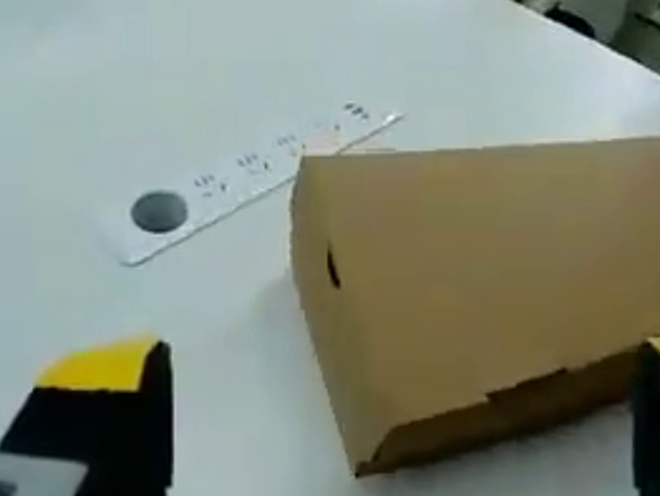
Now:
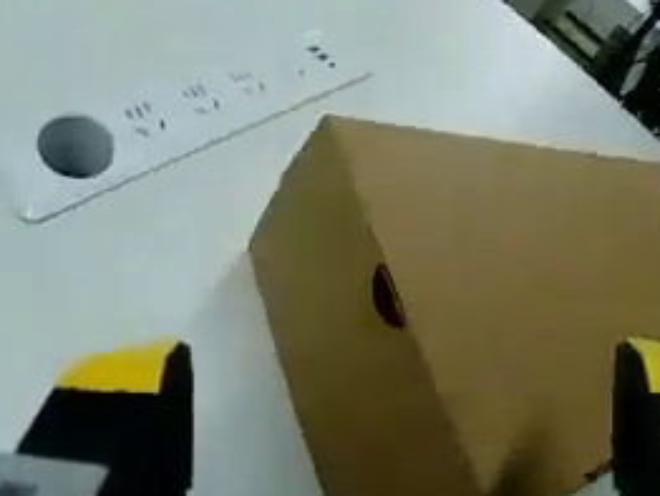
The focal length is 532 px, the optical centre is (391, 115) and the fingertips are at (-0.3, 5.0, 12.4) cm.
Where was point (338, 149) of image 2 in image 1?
[315, 184]
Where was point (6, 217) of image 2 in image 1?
[109, 266]
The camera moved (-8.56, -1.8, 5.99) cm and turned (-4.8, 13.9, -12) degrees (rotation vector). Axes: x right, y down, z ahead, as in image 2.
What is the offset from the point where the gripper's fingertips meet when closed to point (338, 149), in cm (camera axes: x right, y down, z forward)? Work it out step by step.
Match in image 1: (315, 184)
Lens distortion: small
Corrected for the turn = (315, 184) rotated by (4.8, -13.9, 12) degrees = (168, 110)
Parallax in x = 168 - 338 = -170 px
Pixels from centre = 168 - 391 = -223 px
Depth = (focal length * move right - pixels from centre * move ahead) / parallax = (532 * (-8.56) - (-223) * 5.99) / (-170) = (-4553.92 - (-1335.77)) / (-170) = -3218.15 / (-170) = 18.9 cm
Right of the camera = (x - centre x) * depth / focal length = (338 - 391) * 18.9 / 532 = -1.9 cm
Down from the camera = (y - centre y) * depth / focal length = (149 - 115) * 18.9 / 532 = 1.2 cm
Offset = (right, down, depth) - fingertips = (-1.9, 1.2, 18.9) - (-0.3, 5.0, 12.4) = (-1.6, -3.8, 6.5) cm
Would closing now pinch that exact spot? no
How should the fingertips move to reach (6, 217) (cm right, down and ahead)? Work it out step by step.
Match in image 1: (109, 266)
Lens distortion: too large to triangulate
Estimated depth: about 17.5 cm
Right of the camera: about -16.0 cm
Down from the camera: about 4.2 cm
Offset = (right, down, depth) - fingertips = (-16.0, 4.2, 17.5) - (-0.3, 5.0, 12.4) = (-15.7, -0.8, 5.1) cm
Would closing now pinch that exact spot? no
